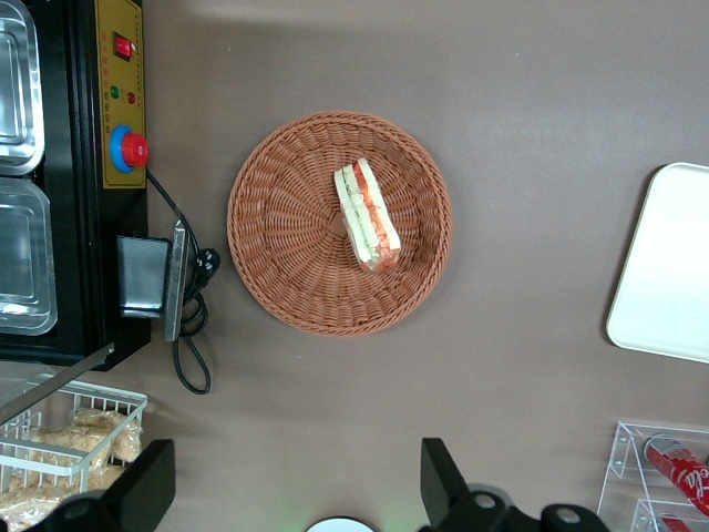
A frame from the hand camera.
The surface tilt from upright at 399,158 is 29°.
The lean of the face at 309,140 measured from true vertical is 35°.
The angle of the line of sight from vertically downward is 11°.
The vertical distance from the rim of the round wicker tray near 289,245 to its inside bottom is 4.2 centimetres.
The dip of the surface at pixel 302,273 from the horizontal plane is 1°.
